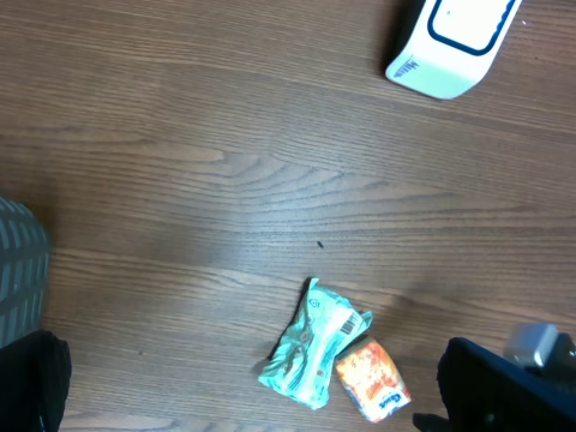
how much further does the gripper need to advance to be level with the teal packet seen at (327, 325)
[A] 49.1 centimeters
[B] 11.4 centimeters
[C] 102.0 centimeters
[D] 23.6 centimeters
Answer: D
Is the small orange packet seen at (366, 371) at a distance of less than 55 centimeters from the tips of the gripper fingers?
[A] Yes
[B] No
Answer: A
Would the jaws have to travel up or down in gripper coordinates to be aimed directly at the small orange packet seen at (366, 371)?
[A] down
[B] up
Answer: A
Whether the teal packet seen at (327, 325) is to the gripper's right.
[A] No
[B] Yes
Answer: B
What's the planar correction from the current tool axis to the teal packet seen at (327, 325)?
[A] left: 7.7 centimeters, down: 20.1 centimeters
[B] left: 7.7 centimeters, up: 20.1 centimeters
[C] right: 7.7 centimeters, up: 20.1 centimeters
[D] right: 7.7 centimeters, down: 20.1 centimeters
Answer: D
